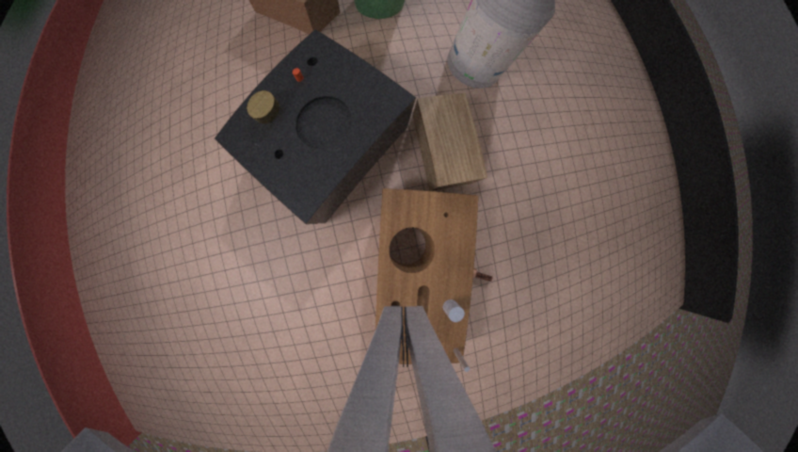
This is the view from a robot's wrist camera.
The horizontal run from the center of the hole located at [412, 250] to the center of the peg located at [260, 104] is 156 mm.
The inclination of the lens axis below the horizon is 86°.
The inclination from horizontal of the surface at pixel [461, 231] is 0°.
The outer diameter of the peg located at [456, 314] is 12 mm.
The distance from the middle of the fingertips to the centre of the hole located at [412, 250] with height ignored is 30 mm.
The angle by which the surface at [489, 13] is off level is 90°.
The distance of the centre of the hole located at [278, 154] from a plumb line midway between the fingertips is 131 mm.
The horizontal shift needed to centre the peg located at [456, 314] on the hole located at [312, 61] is 226 mm.
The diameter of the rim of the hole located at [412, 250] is 37 mm.
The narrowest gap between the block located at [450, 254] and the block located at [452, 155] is 5 mm.
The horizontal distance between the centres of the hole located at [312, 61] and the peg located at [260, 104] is 52 mm.
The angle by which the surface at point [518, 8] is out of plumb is 28°.
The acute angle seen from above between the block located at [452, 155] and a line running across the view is 78°.
